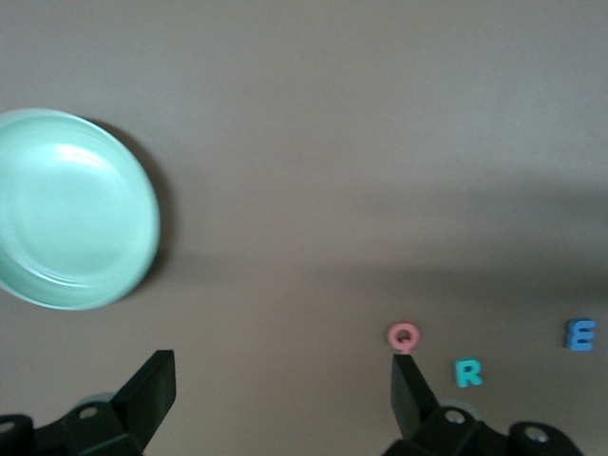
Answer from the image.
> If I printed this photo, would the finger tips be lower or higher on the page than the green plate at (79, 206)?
Lower
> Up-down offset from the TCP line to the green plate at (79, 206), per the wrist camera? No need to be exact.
Up by 0.07 metres
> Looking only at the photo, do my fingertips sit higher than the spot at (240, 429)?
Yes
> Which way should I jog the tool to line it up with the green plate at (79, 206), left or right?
Left
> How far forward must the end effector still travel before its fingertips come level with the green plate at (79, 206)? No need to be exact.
0.22 metres
